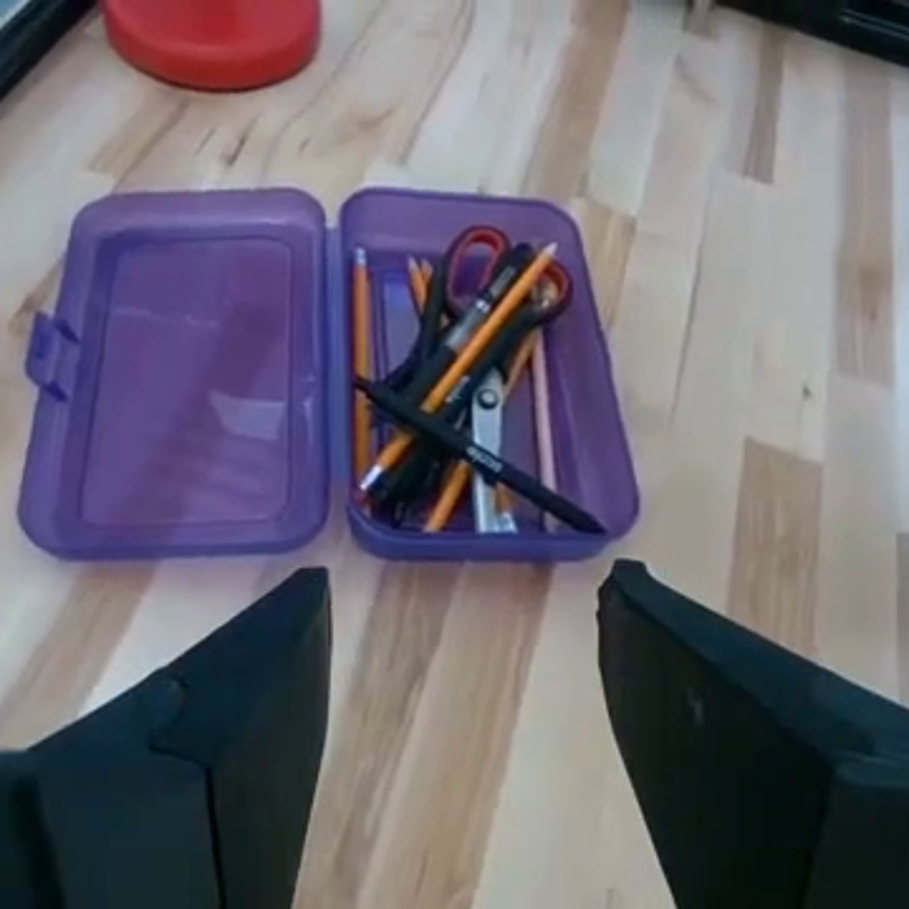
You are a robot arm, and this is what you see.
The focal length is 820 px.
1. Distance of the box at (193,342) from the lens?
43.4 cm, roughly.
